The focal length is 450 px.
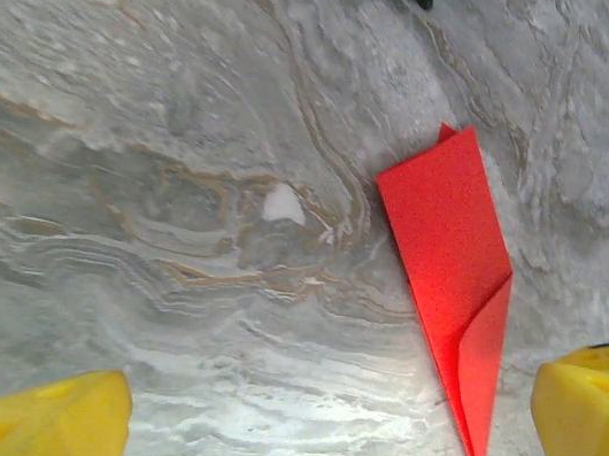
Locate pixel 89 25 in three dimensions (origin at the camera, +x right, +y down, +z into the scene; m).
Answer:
(-0.077, -0.072, 0.162)

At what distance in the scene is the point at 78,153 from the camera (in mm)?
158

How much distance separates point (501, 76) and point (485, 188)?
0.279ft

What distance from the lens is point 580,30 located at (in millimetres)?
374

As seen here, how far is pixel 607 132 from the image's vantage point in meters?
0.391

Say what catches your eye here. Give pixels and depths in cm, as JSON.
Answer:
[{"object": "grey marbled table", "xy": [178, 233], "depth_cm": 17.5}, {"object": "bright red paper sheet", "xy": [454, 279], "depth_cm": 26.1}]

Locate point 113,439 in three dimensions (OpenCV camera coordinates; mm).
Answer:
(-37, 41, 89)

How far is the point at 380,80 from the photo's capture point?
0.240m

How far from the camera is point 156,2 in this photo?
0.176 metres

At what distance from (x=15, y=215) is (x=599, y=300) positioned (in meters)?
0.406

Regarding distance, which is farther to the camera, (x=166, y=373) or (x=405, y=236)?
(x=405, y=236)

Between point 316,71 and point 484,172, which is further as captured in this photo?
point 484,172

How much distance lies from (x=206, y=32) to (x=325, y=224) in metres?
0.098

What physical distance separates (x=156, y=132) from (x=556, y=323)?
304mm

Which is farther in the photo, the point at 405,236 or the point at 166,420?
the point at 405,236

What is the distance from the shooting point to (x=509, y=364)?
0.289 m

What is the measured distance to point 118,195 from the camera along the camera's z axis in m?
0.164

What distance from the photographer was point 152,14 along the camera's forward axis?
0.174 m
